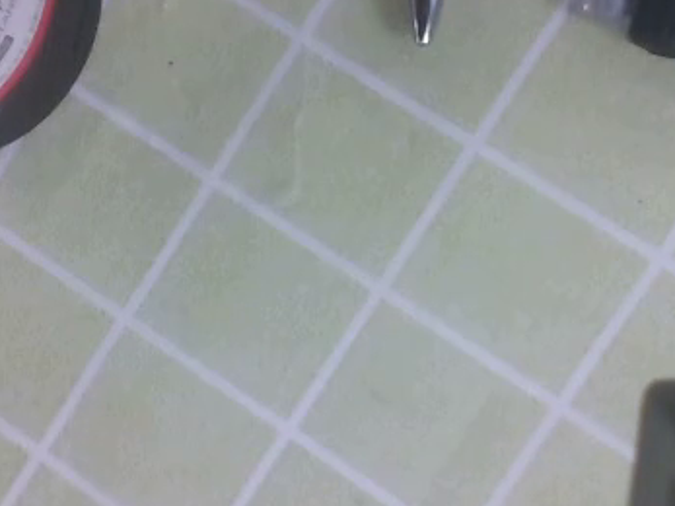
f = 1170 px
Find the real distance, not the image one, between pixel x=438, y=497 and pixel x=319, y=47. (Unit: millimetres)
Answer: approx. 109 millimetres
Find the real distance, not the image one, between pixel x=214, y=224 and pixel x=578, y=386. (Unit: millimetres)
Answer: approx. 92 millimetres
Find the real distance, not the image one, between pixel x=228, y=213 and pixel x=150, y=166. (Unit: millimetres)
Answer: approx. 23 millimetres
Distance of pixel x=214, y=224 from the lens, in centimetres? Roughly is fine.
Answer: approx. 28 centimetres
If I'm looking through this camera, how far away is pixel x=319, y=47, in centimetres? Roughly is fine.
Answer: approx. 28 centimetres
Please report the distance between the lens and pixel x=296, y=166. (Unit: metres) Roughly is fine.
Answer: approx. 0.28 metres
